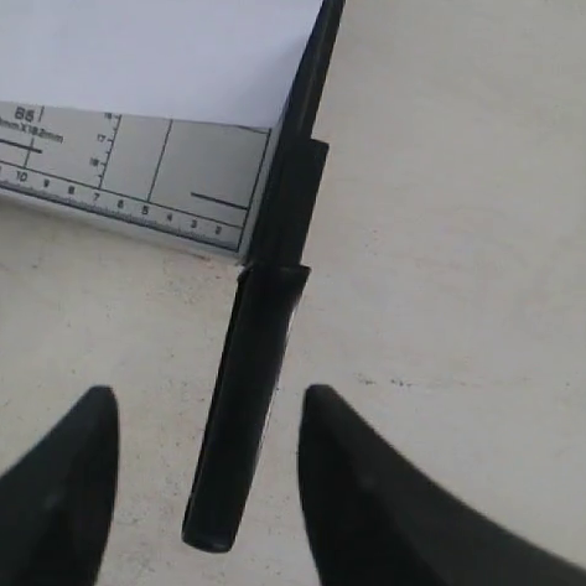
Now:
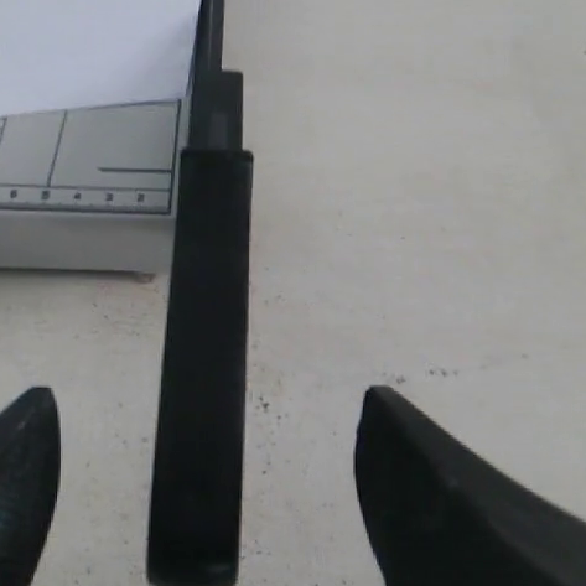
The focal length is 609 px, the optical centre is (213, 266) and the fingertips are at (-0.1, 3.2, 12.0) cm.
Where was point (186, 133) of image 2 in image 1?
[266, 176]
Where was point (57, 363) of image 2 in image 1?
[131, 312]
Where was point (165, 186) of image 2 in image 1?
[239, 223]
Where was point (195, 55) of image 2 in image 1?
[293, 90]
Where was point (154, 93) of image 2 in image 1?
[248, 120]
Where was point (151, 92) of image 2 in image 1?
[246, 118]
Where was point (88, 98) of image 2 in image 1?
[192, 109]
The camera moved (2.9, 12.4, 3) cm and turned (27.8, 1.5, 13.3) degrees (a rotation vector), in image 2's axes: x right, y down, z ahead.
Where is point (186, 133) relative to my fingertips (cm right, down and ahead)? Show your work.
Same point in image 1: (266, 176)
Lens distortion: small
Without the rotation = (266, 176) rotated by (-27.8, -1.5, -13.3) degrees = (265, 469)
Shift in y = 469 - 133 = 336 px
Pixels from centre = 469 - 266 = 203 px
Depth = (focal length · move down - pixels from centre · move ahead) / shift = (609 · 12.4 - 203 · 3) / 336 = (7551.6 - 609) / 336 = 6942.6 / 336 = 20.7 cm
Right of the camera = (x - centre x) · depth / focal length = (186 - 213) · 20.7 / 609 = -0.9 cm
Down from the camera = (y - centre y) · depth / focal length = (133 - 266) · 20.7 / 609 = -4.5 cm
From the fingertips = (right, down, depth) - fingertips = (-0.9, -4.5, 20.7) - (-0.1, 3.2, 12.0) = (-0.8, -7.7, 8.7) cm
If I closed now, would that point be between the fingertips? no
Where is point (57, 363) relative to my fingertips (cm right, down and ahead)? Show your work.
Same point in image 1: (131, 312)
Lens distortion: small
Without the rotation = (131, 312) rotated by (-27.8, -1.5, -13.3) degrees = (152, 671)
Shift in y = 671 - 363 = 308 px
Pixels from centre = 671 - 266 = 405 px
Depth = (focal length · move down - pixels from centre · move ahead) / shift = (609 · 12.4 - 405 · 3) / 308 = (7551.6 - 1215) / 308 = 6336.6 / 308 = 20.6 cm
Right of the camera = (x - centre x) · depth / focal length = (57 - 213) · 20.6 / 609 = -5.3 cm
Down from the camera = (y - centre y) · depth / focal length = (363 - 266) · 20.6 / 609 = 3.3 cm
From the fingertips = (right, down, depth) - fingertips = (-5.3, 3.3, 20.6) - (-0.1, 3.2, 12.0) = (-5.2, 0.1, 8.6) cm
If I closed now, would that point be between the fingertips? no
